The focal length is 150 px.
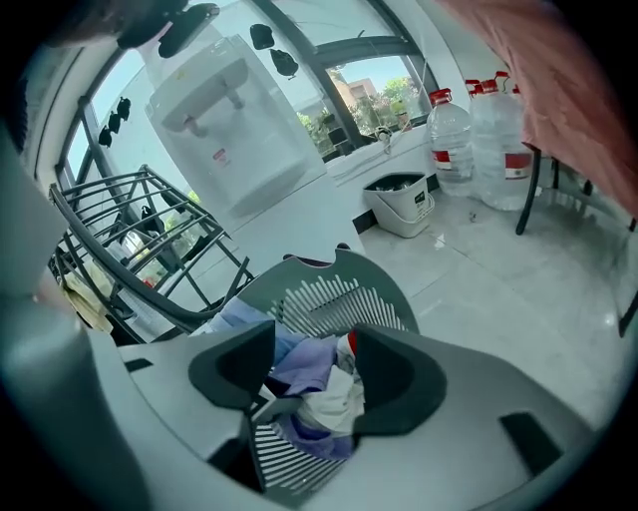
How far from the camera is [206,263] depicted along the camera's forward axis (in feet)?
2.35

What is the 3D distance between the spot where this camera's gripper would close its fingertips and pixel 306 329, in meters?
0.31

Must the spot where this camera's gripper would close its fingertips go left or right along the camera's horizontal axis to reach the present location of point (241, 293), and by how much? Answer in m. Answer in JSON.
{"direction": "left", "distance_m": 0.143}

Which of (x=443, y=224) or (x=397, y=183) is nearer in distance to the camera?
(x=443, y=224)

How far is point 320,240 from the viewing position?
397mm

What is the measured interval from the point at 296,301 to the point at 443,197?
894 millimetres

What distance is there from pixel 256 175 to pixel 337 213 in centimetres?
21.6

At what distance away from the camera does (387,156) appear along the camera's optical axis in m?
0.62

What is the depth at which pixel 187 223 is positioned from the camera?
47.0 cm

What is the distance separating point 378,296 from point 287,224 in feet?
0.85

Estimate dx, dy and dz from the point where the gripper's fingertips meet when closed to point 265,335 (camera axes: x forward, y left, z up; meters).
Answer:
(-0.028, 0.023, 0.003)

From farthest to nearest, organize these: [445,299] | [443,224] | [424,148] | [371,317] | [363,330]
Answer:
[424,148], [443,224], [445,299], [371,317], [363,330]

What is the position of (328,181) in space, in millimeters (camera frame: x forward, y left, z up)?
(333, -28, 163)

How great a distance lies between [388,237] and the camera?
0.66m

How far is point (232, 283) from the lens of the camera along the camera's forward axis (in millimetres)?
409

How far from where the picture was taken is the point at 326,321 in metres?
0.38

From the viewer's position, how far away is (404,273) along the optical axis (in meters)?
0.48

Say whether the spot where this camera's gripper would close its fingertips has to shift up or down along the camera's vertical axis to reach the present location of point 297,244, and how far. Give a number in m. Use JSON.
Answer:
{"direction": "up", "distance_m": 0.071}

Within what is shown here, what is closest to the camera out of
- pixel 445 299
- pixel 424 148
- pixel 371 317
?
pixel 371 317

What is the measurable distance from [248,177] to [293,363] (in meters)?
0.43

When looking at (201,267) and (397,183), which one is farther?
(201,267)

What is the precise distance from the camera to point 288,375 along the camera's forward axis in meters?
0.24

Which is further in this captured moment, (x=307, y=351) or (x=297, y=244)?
(x=297, y=244)

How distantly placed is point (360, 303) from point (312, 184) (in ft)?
0.92

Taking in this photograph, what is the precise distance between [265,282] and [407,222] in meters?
0.52

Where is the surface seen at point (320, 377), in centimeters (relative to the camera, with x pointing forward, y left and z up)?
(22.3, -0.7, -22.7)

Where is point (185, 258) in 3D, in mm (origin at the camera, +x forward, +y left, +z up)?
(868, 924, -57)
